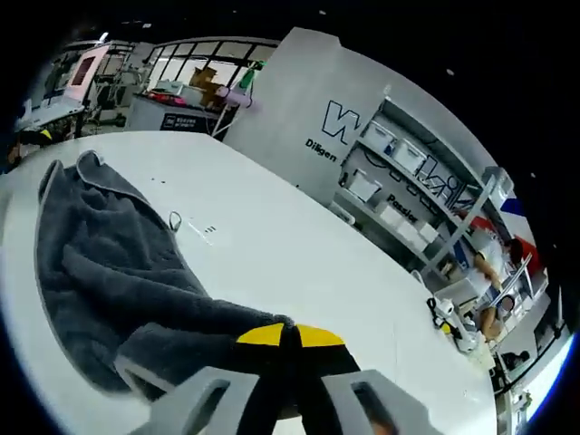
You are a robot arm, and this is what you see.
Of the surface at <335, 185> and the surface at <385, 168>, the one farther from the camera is the surface at <385, 168>.
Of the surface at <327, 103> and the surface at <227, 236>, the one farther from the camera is the surface at <327, 103>.
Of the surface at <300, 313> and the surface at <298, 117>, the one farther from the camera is the surface at <298, 117>.
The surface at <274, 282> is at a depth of 1 ft.
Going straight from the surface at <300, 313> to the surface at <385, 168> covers 8 ft.
